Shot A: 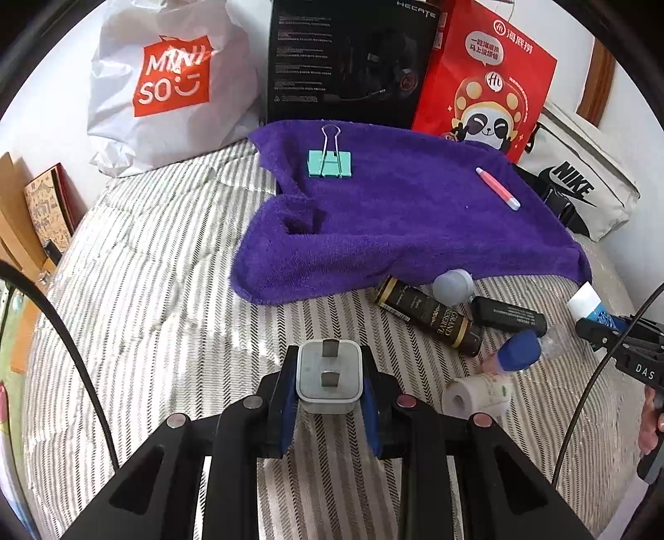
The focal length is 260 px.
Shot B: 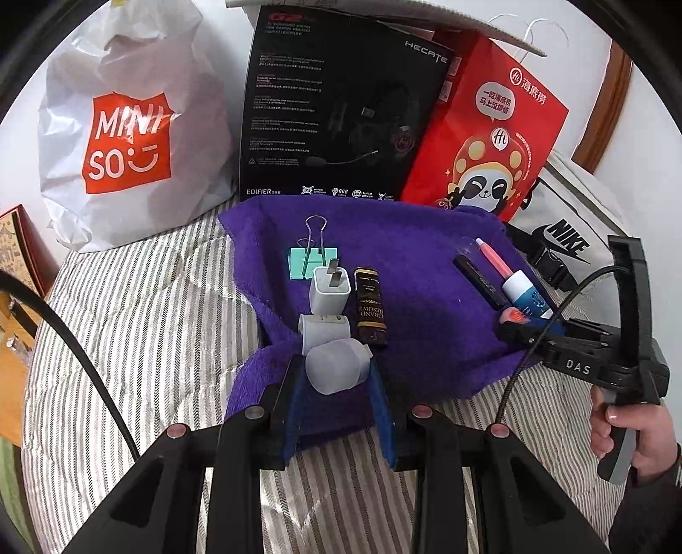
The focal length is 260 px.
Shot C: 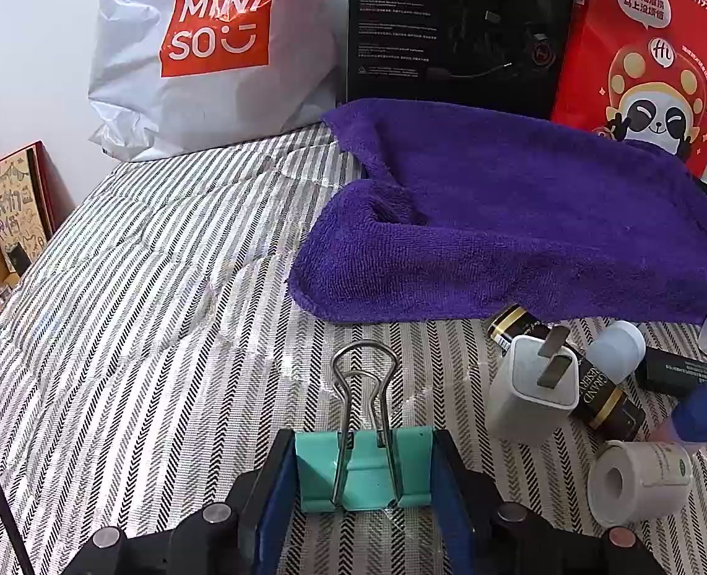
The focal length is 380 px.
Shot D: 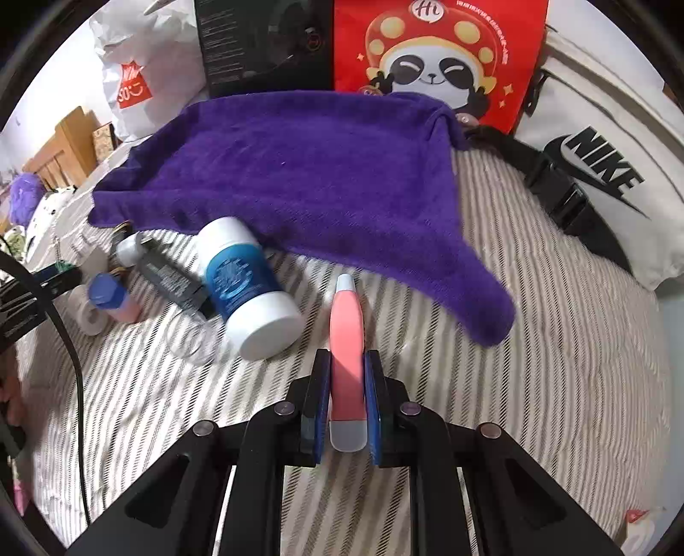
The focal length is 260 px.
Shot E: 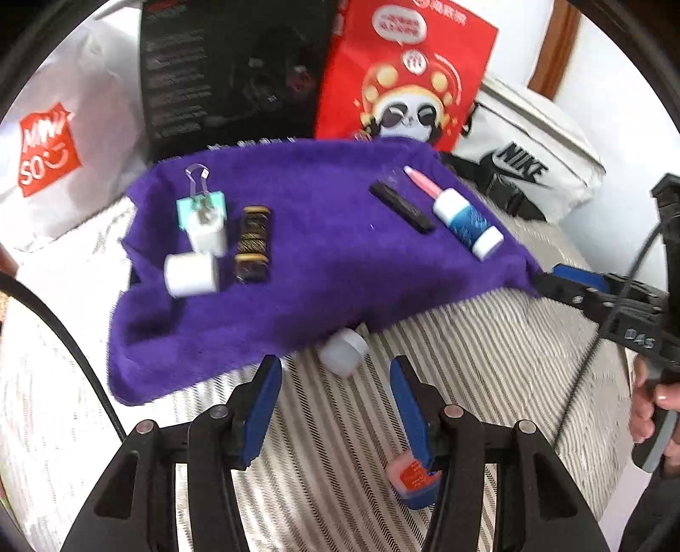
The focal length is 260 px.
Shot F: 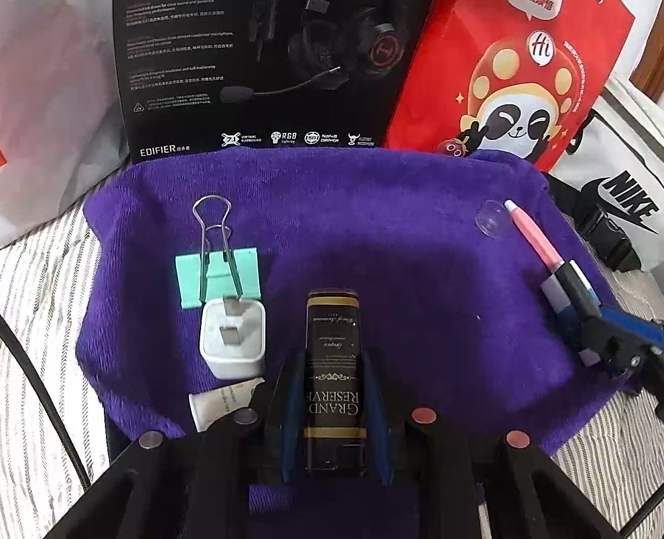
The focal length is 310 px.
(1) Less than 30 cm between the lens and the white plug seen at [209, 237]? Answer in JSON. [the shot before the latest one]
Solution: {"answer": true}
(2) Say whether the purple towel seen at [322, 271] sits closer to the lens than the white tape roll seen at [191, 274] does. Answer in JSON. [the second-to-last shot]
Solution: {"answer": false}
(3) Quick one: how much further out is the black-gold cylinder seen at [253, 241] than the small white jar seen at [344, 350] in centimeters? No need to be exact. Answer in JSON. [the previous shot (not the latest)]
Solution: {"answer_cm": 4}
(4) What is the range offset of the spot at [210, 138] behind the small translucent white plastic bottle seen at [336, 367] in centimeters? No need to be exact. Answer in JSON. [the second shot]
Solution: {"answer_cm": 8}
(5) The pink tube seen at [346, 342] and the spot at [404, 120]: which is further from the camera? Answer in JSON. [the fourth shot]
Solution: {"answer": "spot at [404, 120]"}
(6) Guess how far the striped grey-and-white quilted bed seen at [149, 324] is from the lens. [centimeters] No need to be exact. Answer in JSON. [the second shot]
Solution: {"answer_cm": 17}
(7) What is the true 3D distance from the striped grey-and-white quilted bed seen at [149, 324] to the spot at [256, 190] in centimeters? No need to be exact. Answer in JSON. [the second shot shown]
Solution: {"answer_cm": 19}
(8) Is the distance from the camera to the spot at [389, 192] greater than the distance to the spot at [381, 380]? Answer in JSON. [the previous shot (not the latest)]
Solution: {"answer": true}
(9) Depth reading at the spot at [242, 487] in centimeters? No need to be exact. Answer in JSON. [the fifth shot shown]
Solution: {"answer_cm": 11}
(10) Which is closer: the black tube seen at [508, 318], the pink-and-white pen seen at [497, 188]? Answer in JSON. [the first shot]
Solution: {"answer": "black tube"}
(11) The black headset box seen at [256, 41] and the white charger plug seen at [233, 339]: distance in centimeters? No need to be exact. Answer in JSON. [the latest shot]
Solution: {"answer_cm": 18}
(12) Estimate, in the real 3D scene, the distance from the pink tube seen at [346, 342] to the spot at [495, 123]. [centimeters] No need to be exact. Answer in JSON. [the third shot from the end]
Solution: {"answer_cm": 31}
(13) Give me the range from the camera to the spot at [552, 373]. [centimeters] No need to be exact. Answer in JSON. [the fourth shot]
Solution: {"answer_cm": 12}
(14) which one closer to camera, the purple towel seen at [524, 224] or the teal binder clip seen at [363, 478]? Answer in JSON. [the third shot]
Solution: {"answer": "teal binder clip"}
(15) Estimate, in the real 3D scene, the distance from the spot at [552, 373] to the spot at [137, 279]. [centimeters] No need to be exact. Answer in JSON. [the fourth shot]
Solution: {"answer_cm": 29}
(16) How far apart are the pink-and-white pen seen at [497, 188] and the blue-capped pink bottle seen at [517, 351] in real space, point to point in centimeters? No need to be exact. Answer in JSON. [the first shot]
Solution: {"answer_cm": 26}
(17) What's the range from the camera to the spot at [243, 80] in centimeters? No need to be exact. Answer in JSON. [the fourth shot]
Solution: {"answer_cm": 27}
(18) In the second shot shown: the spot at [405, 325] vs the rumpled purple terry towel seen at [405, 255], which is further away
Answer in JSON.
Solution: {"answer": "rumpled purple terry towel seen at [405, 255]"}
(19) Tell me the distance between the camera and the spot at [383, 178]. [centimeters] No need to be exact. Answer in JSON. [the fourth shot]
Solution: {"answer_cm": 19}
